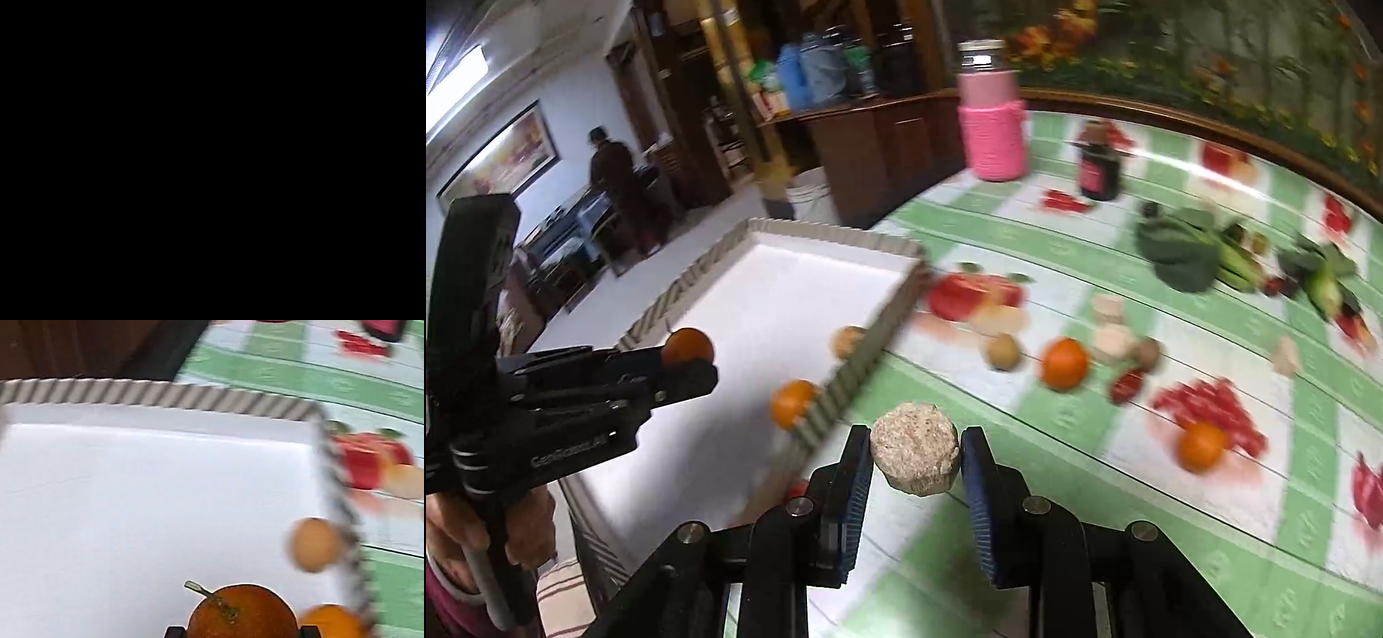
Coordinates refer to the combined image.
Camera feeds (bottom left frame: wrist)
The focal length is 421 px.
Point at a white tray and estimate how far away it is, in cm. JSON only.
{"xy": [97, 518], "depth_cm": 22.4}
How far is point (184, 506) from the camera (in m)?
0.239
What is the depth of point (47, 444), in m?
0.251
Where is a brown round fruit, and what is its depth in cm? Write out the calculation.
Pixel: (316, 543)
Opposite edges: (287, 541), (342, 550)
Size in pixels = √((342 − 287)² + (550 − 541)²) = 56 px
Real size ≈ 3.0 cm
Distance from the camera = focal length × real size ÷ size in pixels = 421 × 3.0 ÷ 56 = 22.6 cm
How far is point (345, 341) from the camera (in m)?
0.411
